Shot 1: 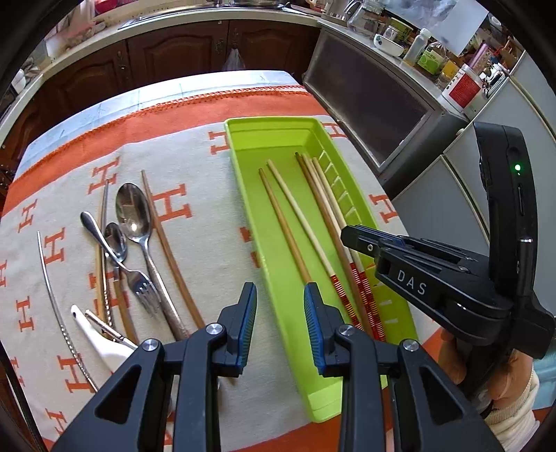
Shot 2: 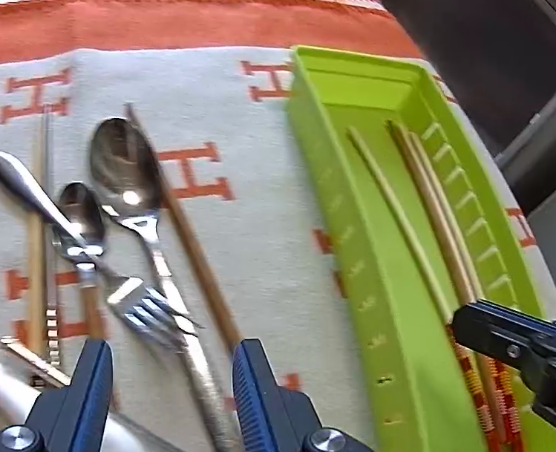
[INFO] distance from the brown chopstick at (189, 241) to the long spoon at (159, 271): 0.024 metres
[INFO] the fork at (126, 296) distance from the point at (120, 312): 0.009 metres
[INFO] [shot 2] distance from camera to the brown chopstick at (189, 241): 0.239 metres
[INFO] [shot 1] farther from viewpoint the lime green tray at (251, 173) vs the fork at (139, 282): the lime green tray
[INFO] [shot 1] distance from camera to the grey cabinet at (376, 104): 0.534 metres
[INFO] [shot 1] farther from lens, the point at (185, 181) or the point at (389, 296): the point at (185, 181)
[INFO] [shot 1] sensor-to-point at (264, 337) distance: 0.172 metres
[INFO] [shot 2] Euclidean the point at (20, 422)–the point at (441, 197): 0.286 metres
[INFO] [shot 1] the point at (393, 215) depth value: 0.260 metres
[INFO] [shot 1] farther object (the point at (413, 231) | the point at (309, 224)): the point at (413, 231)
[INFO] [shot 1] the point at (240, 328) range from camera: 0.080 metres
